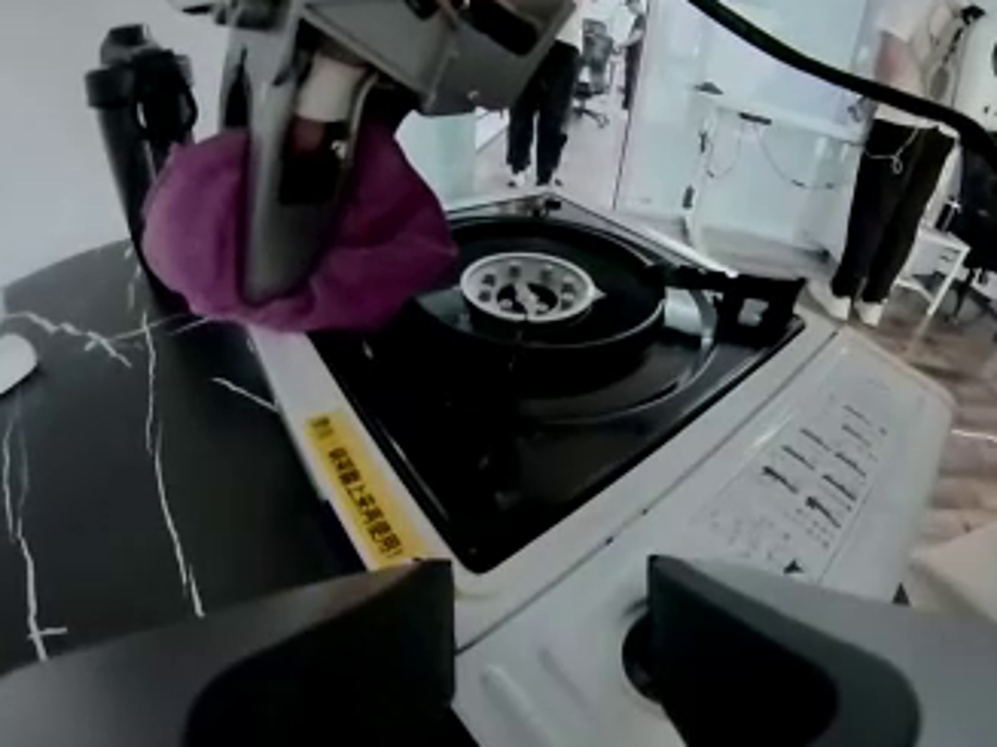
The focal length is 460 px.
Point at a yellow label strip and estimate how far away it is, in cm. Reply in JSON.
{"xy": [346, 468], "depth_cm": 13.1}
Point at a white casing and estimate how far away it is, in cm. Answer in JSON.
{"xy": [794, 440], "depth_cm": 15.4}
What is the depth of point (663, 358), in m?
0.19
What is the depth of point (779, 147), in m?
2.49
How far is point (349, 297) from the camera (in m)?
0.17
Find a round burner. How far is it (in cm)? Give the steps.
Location: (544, 291)
Edge pixels: (458, 288), (599, 288)
Size in the image = 599 - 458 = 141 px
Real size ≈ 6.9 cm
Depth = focal length * real size / size in the image = 460 * 6.9 / 141 = 22.5 cm
